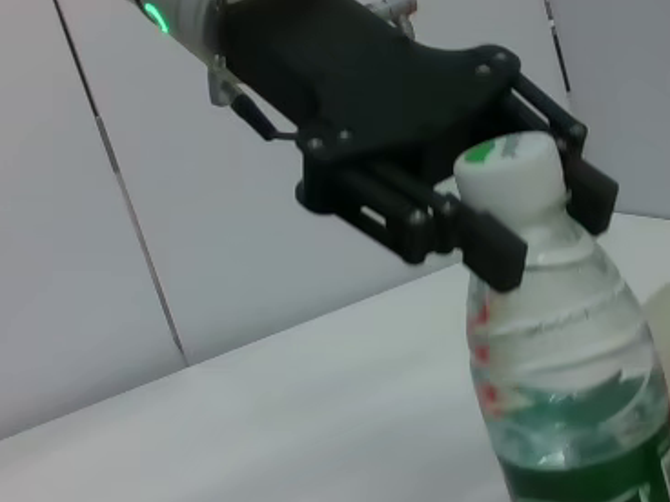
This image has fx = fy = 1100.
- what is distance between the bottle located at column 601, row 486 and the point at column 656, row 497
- About 2.0 cm apart.
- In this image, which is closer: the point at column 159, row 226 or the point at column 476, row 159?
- I'd say the point at column 476, row 159.
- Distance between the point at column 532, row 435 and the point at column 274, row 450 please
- Straight line: 35.6 cm.
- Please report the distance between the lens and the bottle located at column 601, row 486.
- Around 34.7 cm.
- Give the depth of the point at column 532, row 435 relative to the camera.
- 35.2 cm or so.
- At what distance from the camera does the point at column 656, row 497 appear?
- Maybe 35.2 cm.
